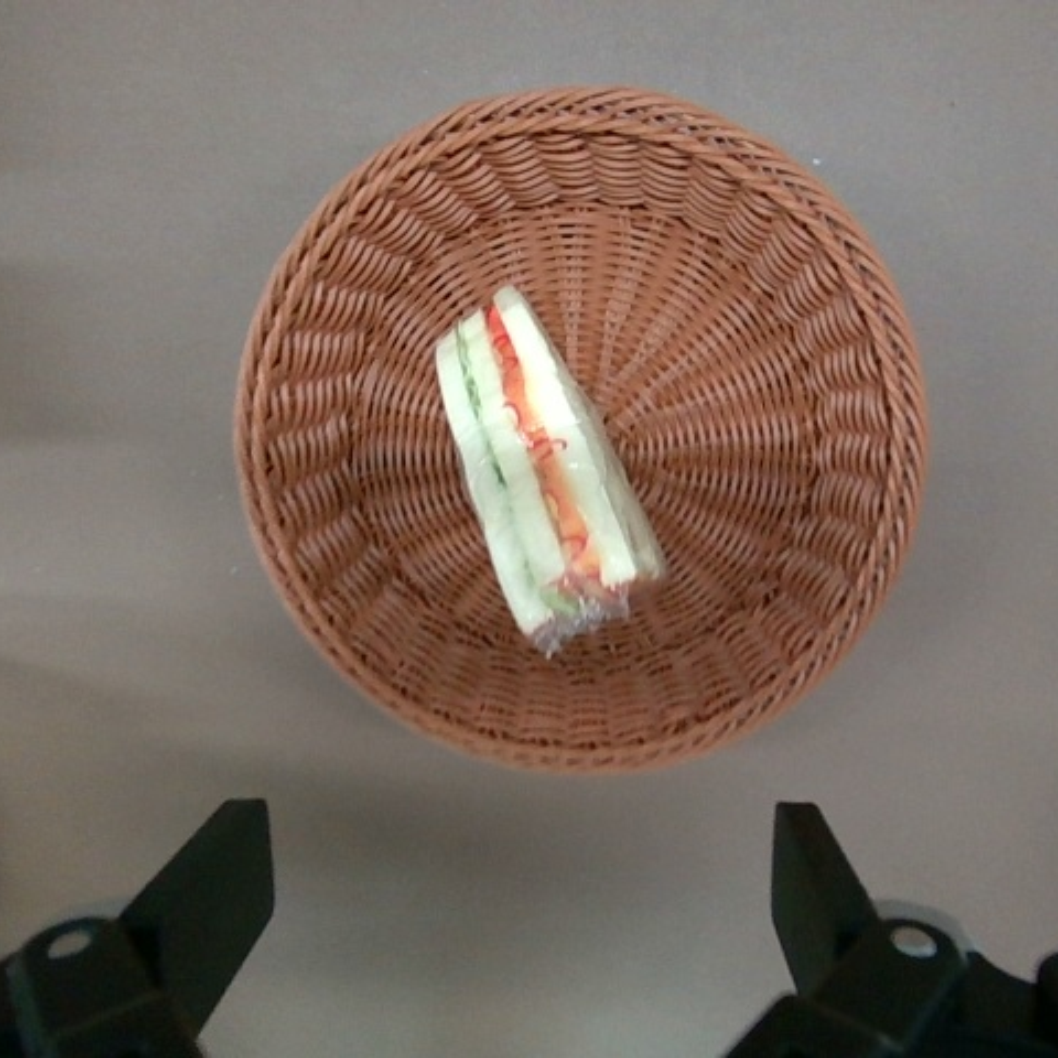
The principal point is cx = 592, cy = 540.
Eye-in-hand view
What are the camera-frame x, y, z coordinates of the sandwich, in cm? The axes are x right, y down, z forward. (-1.8, -2.4, 31.7)
